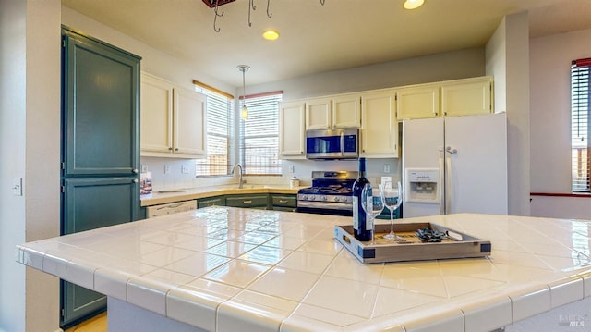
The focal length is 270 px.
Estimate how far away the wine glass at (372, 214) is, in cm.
90.8
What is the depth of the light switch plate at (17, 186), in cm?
178.6
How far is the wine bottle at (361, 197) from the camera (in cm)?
91.9
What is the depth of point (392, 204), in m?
0.98
